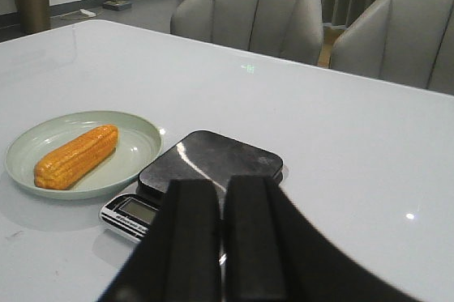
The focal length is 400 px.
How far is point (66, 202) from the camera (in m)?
0.47
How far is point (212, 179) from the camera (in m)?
0.46
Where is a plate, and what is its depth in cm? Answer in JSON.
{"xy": [139, 142], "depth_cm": 57.4}
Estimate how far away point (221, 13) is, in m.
1.29
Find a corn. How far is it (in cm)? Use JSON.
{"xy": [64, 166], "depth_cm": 46.6}
